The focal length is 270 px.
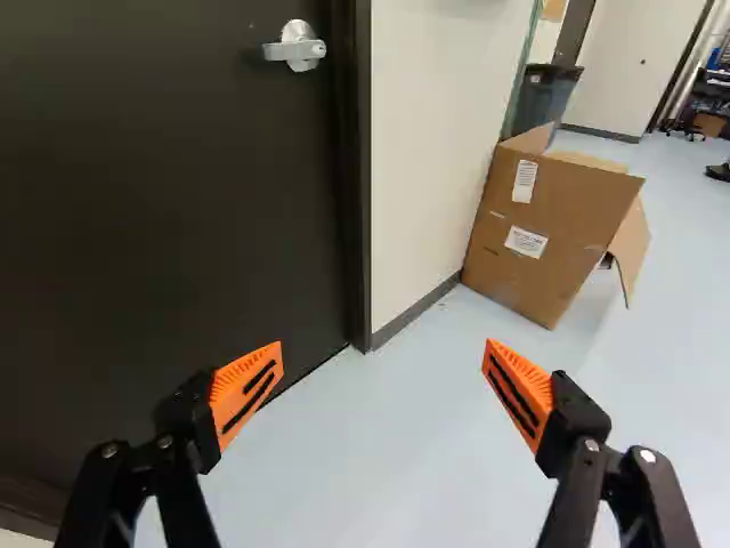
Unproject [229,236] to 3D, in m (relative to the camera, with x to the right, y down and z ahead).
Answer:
(-0.323, -0.107, 0.602)

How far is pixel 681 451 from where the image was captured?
83.9cm

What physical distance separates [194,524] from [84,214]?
0.568 m

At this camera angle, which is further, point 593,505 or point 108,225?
point 108,225

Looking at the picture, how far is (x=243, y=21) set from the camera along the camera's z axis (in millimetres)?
450

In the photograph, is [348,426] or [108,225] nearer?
[108,225]

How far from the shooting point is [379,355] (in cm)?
108.9

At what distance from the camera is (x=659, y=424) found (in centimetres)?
90.8

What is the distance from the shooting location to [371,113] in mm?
621

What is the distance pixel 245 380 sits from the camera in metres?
0.145

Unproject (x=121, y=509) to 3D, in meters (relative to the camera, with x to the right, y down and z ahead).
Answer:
(-0.092, 0.081, 0.094)

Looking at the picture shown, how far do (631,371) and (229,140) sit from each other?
1.539 m

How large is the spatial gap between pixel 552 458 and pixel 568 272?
1.177 m

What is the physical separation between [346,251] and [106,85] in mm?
597

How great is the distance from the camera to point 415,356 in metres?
1.089

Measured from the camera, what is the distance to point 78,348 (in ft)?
1.616

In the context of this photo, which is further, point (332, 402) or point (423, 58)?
point (332, 402)

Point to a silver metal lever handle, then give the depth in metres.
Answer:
[299, 48], 0.469 metres
